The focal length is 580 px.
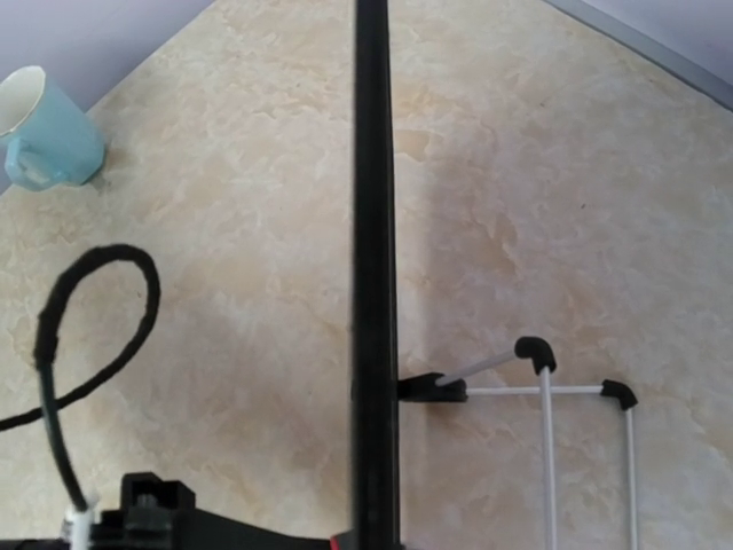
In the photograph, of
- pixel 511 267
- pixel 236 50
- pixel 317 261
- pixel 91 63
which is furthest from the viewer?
pixel 91 63

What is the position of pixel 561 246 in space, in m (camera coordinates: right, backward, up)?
(0.143, -0.404, 0.020)

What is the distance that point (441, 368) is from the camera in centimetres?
39.5

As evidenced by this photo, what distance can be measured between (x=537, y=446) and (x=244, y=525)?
0.677ft

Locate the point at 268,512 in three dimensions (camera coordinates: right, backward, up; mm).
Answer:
(-64, -387, -165)

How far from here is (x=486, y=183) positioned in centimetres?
44.0

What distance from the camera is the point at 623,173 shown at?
1.351 ft

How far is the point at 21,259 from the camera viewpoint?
554 millimetres

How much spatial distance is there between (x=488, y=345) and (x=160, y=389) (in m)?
0.256

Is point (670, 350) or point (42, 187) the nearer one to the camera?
point (670, 350)

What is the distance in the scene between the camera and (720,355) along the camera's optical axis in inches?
13.55

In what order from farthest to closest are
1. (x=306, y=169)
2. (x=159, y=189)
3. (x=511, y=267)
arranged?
(x=159, y=189) → (x=306, y=169) → (x=511, y=267)

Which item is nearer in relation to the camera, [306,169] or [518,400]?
[518,400]

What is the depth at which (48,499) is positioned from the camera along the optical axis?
0.438 metres

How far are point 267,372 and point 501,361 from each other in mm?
170

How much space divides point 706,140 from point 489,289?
0.680 ft

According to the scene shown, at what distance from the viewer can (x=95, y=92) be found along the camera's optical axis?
0.659 metres

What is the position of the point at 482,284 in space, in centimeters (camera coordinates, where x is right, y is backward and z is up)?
(8.6, -41.0, -0.7)

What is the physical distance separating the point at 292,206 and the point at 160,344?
15.7 centimetres

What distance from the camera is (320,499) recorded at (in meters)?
0.381

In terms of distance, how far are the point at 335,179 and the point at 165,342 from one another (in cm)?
19.4

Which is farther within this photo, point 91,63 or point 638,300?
point 91,63

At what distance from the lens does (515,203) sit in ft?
1.400
